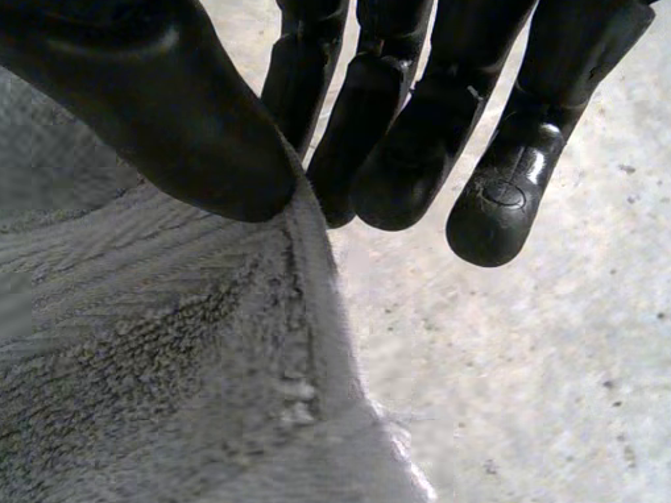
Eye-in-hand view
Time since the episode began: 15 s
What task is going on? Gripping a piece of cloth.
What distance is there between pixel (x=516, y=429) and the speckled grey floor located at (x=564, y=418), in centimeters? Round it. 6 cm.
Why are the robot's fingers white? They're black, not white.
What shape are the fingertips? The fingertips are smooth and rounded.
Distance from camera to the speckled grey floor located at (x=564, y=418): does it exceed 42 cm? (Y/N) Y.
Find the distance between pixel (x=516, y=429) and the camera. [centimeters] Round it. 57 cm.
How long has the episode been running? 15 seconds.
